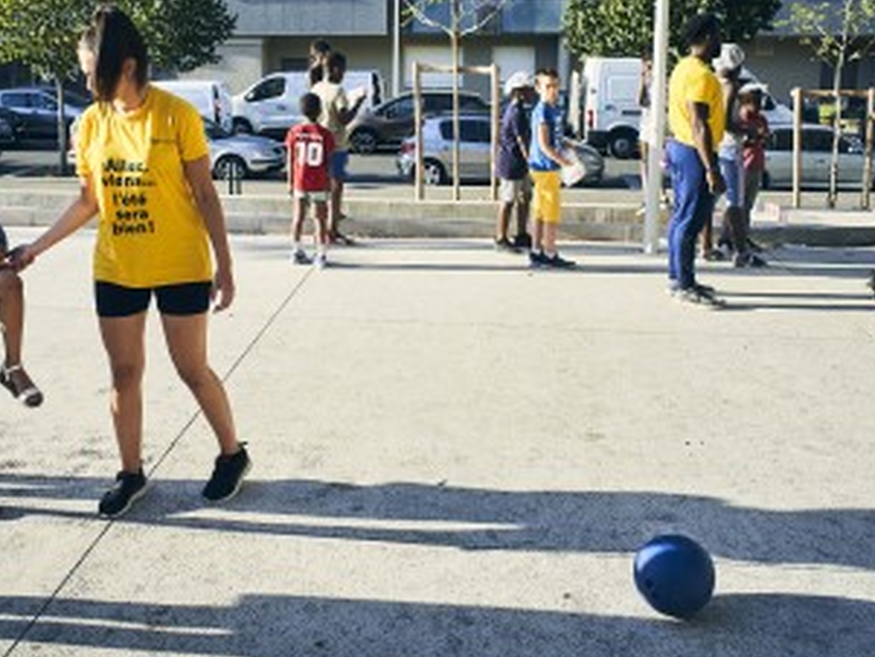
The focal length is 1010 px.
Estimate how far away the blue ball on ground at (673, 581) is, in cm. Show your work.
Opposite edges: (674, 533), (674, 618)
Physical size: about 26.8 cm
Size in the image = 618 - 533 = 85 px
Distance from the camera = focal length * physical size / size in the image = 1010 * 26.8 / 85 = 318.4 cm
